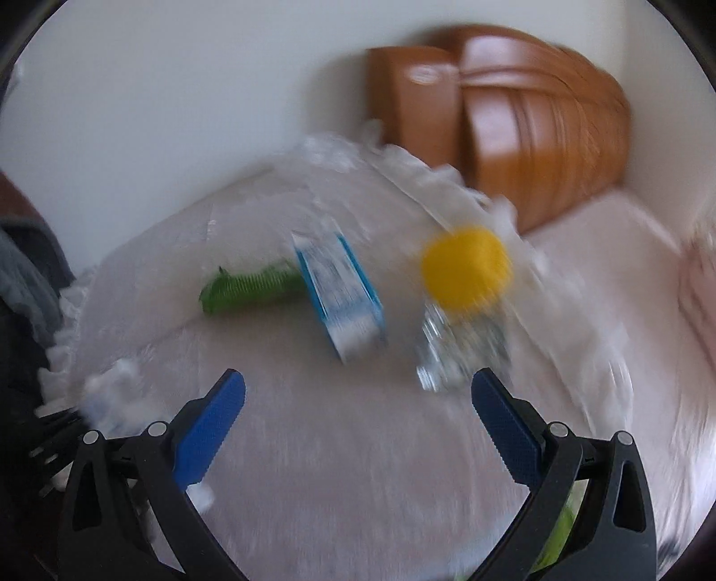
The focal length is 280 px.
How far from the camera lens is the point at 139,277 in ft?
1.062

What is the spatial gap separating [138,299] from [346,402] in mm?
320

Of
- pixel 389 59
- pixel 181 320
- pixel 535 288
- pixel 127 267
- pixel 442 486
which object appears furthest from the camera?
pixel 127 267

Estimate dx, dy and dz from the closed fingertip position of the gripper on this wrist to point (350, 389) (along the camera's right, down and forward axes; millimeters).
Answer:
(-7, 39, 79)

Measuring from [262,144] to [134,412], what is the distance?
458 mm

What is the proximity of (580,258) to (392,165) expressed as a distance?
677mm

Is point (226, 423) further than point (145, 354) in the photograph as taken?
No

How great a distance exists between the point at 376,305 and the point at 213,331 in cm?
17.8

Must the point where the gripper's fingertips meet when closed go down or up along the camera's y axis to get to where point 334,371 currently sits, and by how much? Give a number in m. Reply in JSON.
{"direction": "down", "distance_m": 0.027}

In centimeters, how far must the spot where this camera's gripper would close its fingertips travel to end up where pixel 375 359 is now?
9.6

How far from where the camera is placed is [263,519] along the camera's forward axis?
14.8cm

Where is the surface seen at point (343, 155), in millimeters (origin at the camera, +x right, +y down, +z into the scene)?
(-20, -203, 367)

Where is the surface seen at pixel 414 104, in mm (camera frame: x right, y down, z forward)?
(92, -311, 368)

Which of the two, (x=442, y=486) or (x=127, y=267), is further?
(x=127, y=267)

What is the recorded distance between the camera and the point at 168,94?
275 millimetres

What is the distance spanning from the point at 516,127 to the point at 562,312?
1.520ft

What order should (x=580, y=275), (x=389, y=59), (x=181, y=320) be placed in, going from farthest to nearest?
(x=580, y=275), (x=389, y=59), (x=181, y=320)

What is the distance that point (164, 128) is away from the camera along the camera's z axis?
12.34 inches

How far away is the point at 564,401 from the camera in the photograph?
17.3 centimetres

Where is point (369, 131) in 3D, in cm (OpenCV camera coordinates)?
(2.1, -29.5, 43.7)

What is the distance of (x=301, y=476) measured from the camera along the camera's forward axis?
0.170 meters

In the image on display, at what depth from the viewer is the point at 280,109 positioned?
389 mm

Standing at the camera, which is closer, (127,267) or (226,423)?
(226,423)

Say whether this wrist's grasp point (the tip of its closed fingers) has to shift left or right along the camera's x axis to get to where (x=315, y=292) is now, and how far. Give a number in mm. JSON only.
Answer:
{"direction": "left", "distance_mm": 31}

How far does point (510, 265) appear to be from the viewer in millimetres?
255

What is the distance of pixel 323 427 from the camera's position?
192 mm

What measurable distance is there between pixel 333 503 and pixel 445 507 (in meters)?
0.080
